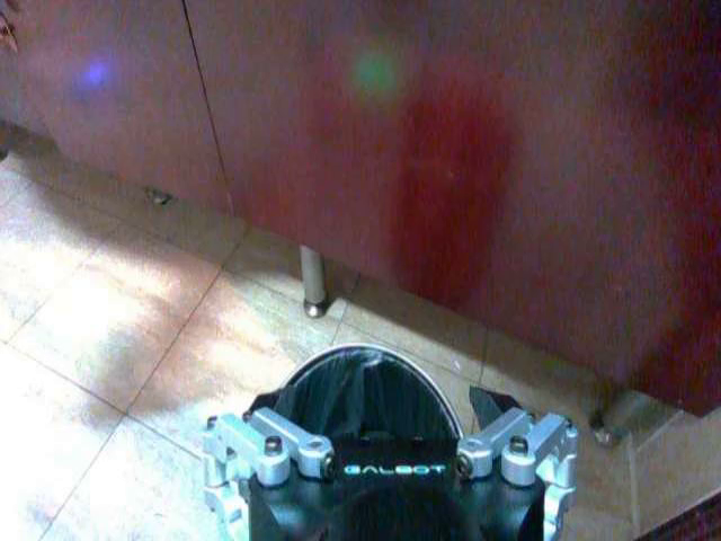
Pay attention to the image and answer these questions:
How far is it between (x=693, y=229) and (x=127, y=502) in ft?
2.75

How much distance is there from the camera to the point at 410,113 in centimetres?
43.4

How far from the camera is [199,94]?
53.4 cm

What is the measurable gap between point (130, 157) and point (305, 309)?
40.8 cm

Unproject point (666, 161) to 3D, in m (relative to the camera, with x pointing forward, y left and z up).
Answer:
(0.361, -0.299, 0.088)

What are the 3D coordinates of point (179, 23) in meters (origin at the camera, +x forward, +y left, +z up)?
(0.477, 0.244, 0.253)

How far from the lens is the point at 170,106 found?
1.871 feet

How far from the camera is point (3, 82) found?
2.348ft

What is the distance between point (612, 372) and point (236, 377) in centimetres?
65.4

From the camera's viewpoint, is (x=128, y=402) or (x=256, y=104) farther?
(x=128, y=402)

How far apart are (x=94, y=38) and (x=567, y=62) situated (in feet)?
2.13

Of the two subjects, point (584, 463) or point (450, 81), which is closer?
point (450, 81)

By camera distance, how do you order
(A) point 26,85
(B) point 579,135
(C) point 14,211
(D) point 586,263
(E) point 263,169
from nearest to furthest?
(B) point 579,135, (D) point 586,263, (E) point 263,169, (A) point 26,85, (C) point 14,211

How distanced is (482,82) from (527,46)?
49 millimetres

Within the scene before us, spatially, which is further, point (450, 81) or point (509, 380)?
point (509, 380)

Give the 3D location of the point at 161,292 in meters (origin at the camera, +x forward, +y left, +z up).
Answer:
(0.823, 0.459, -0.022)

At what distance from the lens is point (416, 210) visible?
513mm

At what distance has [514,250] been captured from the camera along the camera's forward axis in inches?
19.25

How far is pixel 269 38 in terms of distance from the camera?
44.5 cm

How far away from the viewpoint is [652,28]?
0.31 m

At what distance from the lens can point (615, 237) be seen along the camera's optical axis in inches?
16.71

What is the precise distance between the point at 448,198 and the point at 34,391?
807 mm

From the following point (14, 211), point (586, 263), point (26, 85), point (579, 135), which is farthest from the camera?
point (14, 211)
